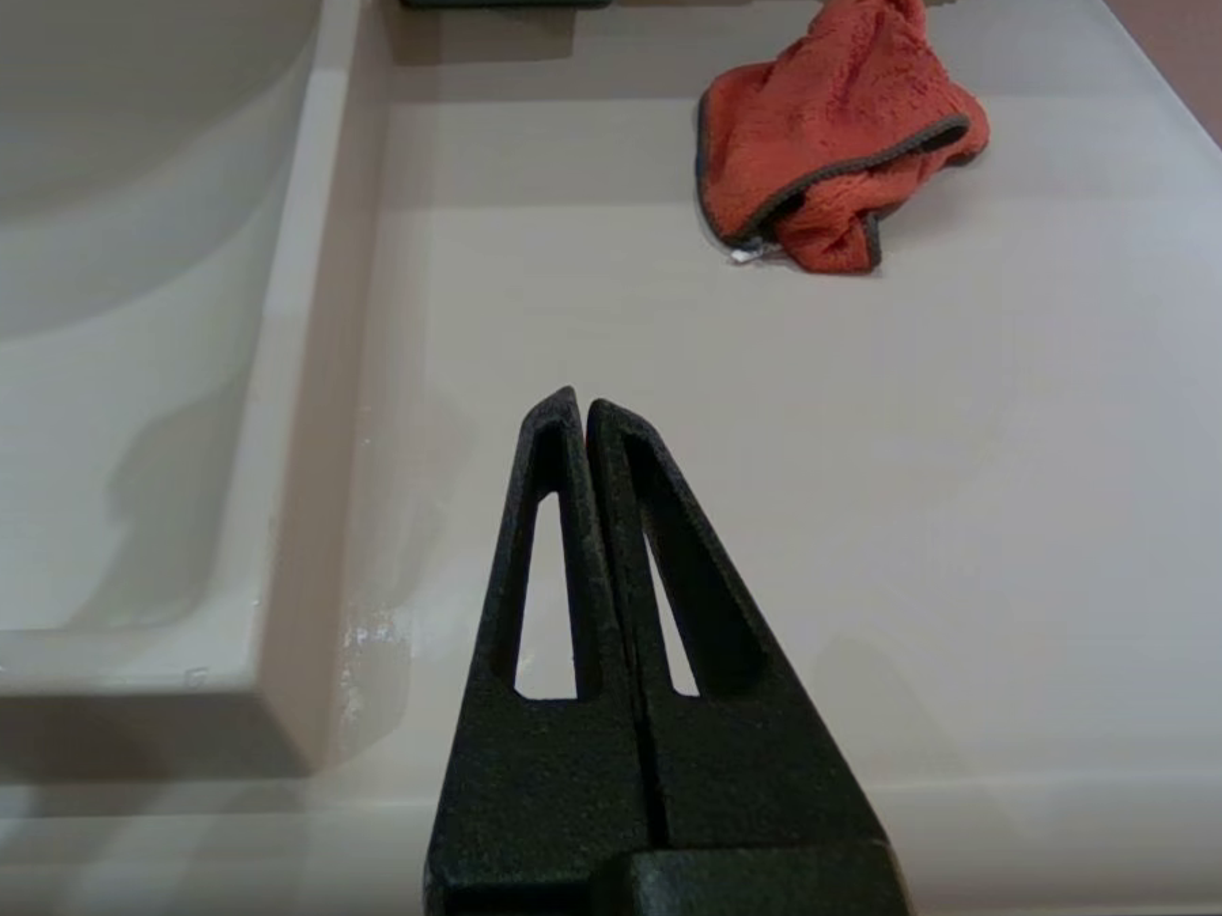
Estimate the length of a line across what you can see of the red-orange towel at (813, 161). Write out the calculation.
Real span ~ 11.4 cm
Edge pixels: (711, 233), (945, 68)
Span in pixels = sqrt((945 - 711)**2 + (233 - 68)**2) = 286 px
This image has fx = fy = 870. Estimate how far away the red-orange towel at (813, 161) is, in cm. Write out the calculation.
Distance = focal length * real span / span in pixels = 870 * 11.4 / 286 = 34.7 cm
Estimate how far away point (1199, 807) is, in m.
0.227
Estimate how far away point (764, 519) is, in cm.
27.6
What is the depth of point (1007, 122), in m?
0.388
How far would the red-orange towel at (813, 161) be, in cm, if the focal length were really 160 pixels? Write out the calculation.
Distance = focal length * real span / span in pixels = 160 * 11.4 / 286 = 6.4 cm
